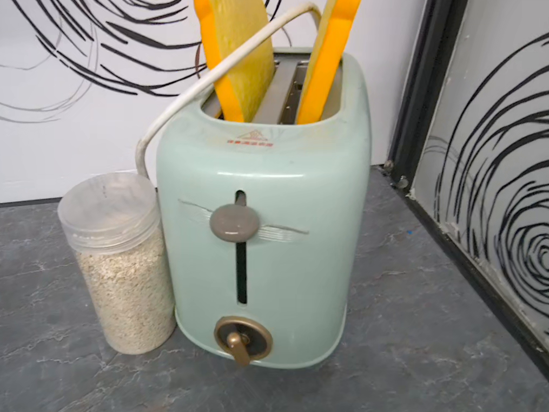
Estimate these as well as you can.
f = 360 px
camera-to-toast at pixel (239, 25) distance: 0.257 m
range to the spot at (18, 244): 0.365 m
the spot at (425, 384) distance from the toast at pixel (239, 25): 0.272 m
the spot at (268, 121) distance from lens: 0.233 m
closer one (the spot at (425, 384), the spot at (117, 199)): the spot at (117, 199)
